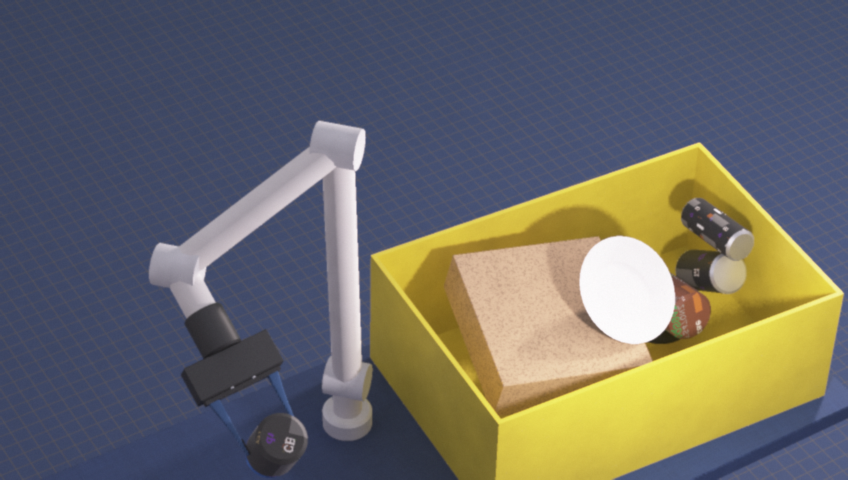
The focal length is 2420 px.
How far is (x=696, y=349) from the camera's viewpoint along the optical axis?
11.694 feet

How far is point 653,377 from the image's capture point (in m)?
3.56

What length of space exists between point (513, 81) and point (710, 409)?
6.585ft

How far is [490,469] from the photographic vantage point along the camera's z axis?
3527 millimetres

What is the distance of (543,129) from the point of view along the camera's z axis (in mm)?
5445

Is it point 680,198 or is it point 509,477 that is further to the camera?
point 680,198

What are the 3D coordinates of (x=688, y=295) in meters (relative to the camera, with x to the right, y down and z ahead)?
(0.411, 0.086, 3.751)

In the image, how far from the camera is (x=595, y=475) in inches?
143.22

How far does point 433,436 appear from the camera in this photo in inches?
145.66

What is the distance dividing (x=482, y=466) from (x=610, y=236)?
22.16 inches

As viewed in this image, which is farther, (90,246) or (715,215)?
(90,246)

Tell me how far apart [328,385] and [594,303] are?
421 mm

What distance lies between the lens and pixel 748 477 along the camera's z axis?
4.67m

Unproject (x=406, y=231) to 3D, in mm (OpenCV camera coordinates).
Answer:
(-38, -18, 5179)

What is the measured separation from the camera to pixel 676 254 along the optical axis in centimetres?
404.1

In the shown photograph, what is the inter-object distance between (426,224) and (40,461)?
1.03m

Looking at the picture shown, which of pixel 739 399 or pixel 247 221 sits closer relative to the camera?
pixel 247 221
